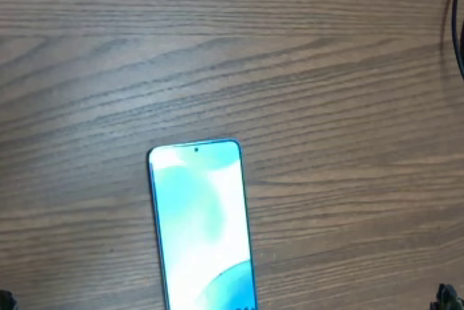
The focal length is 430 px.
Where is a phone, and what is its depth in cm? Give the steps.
Pixel: (194, 168)
Edge pixels: (159, 247), (248, 237)
Apparent span = √((248 - 159)² + (247 - 237)²) = 90 px
Real span ≈ 7.3 cm
Distance = focal length × real span / apparent span = 430 × 7.3 / 90 = 34.9 cm
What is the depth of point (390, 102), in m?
0.415
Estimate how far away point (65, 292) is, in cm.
31.4
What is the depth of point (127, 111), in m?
0.326
